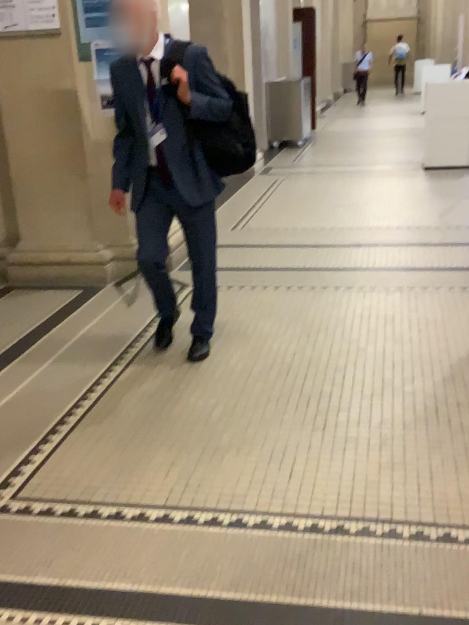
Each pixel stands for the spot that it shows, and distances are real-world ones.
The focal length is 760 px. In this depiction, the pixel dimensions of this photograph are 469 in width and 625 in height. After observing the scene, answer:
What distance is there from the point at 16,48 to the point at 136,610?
390cm

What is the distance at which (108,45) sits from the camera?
14.4 ft

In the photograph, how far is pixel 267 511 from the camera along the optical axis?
8.11 feet

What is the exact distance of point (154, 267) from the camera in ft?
12.3

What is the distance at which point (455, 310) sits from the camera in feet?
14.1

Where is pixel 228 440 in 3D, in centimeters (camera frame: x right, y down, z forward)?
(-2, 50, 293)

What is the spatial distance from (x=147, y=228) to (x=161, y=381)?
2.39ft

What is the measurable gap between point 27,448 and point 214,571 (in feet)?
3.63

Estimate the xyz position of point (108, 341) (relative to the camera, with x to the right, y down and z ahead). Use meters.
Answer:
(-0.67, 0.16, 4.03)

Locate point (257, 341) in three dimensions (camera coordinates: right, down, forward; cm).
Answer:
(12, 15, 392)

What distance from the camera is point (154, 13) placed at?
11.1 feet

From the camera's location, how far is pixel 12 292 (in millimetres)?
4990

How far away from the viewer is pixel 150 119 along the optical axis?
3.42 meters

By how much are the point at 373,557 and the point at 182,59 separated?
7.52 feet

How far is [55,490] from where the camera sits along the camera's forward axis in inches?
104

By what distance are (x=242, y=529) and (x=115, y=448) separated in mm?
741

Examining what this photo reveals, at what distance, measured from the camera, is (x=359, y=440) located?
289cm
